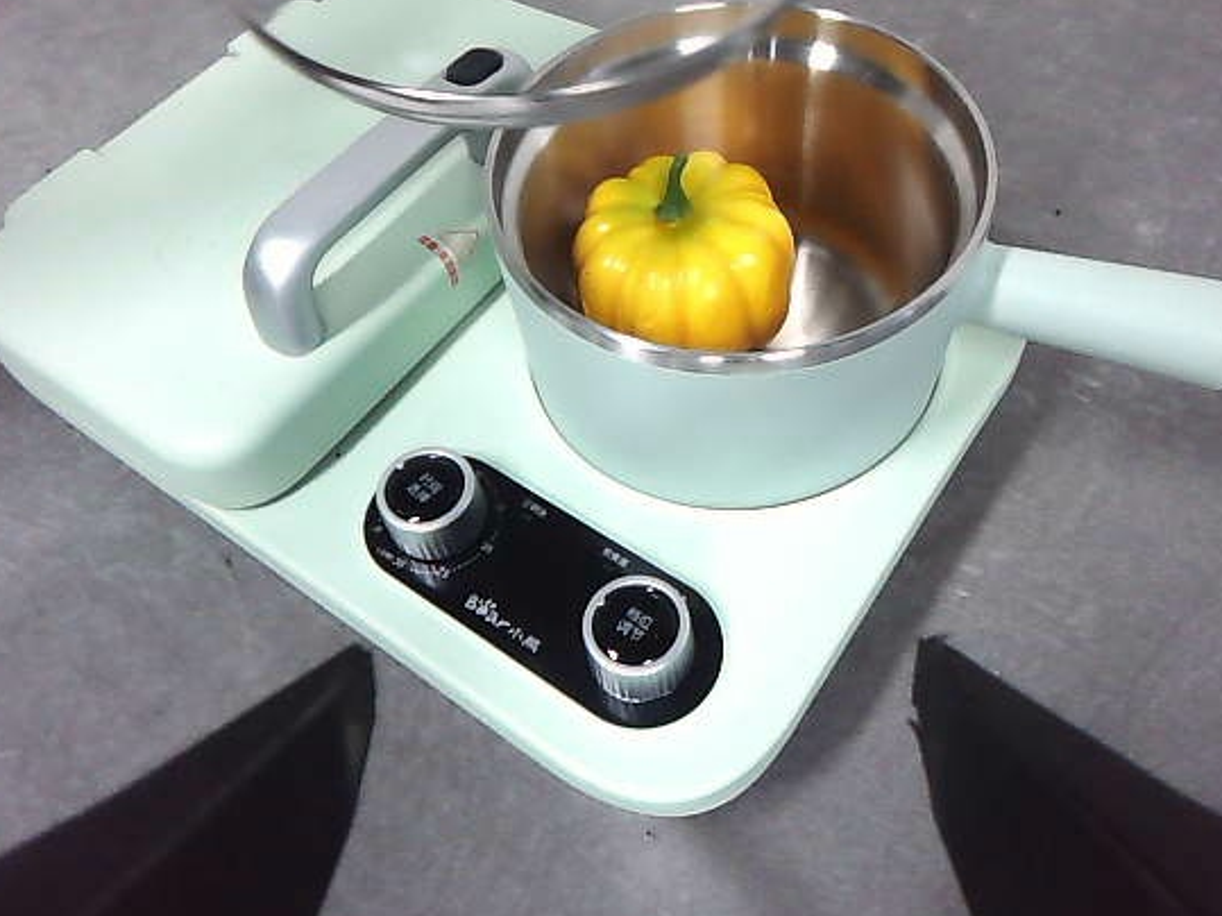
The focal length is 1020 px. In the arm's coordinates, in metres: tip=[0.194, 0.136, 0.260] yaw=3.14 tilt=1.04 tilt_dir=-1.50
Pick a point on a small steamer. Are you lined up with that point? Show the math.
Small steamer: at (735, 422)
Going straight down, the gripper lands: below the picture
Error right in the picture ≈ 0.014 m
Error up in the picture ≈ 0.137 m
Picture right, in the arm's axes = (cos(yaw), sin(yaw)) = (cos(3.14), sin(3.14)) = (-1.000, 0.002)
Picture up, in the arm's axes = (-sin(yaw), cos(yaw)) = (-0.002, -1.000)
Move = error right × picture right + error up × picture up = 0.014 × (-1.000, 0.002) + 0.137 × (-0.002, -1.000) = (-0.014, -0.137) m
Target = tip + move = (0.194, 0.136) + (-0.014, -0.137) = (0.180, -0.001) m
Distance to move = √((-0.014)² + (-0.137)²) = 0.138 m
Lined up (within 0.02 m)? 0.138 ≥ 0.02, so no
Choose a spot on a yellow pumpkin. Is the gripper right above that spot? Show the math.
Yellow pumpkin: at (685, 250)
Going straight down, the gripper lands: below the picture
Error right in the picture ≈ 0.002 m
Error up in the picture ≈ 0.210 m
Picture right, in the arm's axes = (cos(yaw), sin(yaw)) = (cos(3.14), sin(3.14)) = (-1.000, 0.002)
Picture up, in the arm's axes = (-sin(yaw), cos(yaw)) = (-0.002, -1.000)
Move = error right × picture right + error up × picture up = 0.002 × (-1.000, 0.002) + 0.210 × (-0.002, -1.000) = (-0.002, -0.210) m
Target = tip + move = (0.194, 0.136) + (-0.002, -0.210) = (0.192, -0.074) m
Distance to move = √((-0.002)² + (-0.210)²) = 0.210 m
Lined up (within 0.02 m)? 0.210 ≥ 0.02, so no
